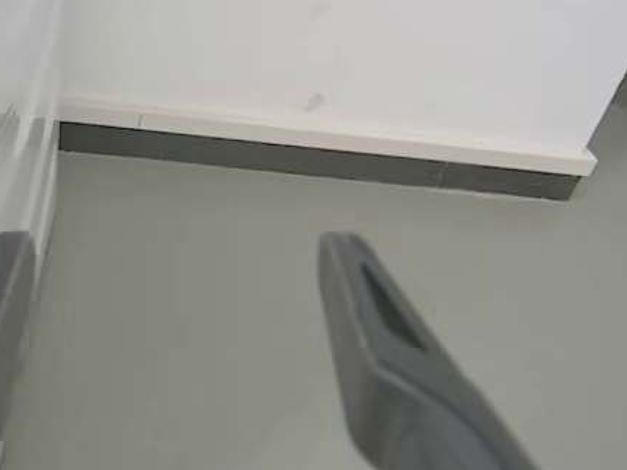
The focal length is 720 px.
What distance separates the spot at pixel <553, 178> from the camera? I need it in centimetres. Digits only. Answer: 102.5
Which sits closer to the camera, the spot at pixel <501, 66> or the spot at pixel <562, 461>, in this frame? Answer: spot at pixel <562, 461>
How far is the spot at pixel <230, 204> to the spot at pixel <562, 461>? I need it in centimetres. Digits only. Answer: 44.2
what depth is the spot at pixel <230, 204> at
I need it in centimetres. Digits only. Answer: 88.9
